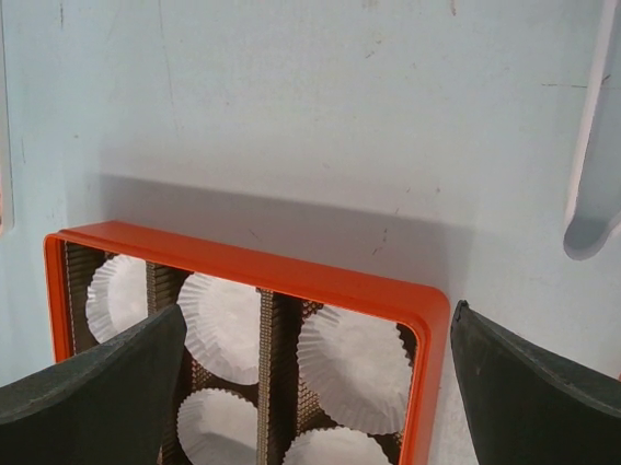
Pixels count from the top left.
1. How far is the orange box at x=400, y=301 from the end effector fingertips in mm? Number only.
131
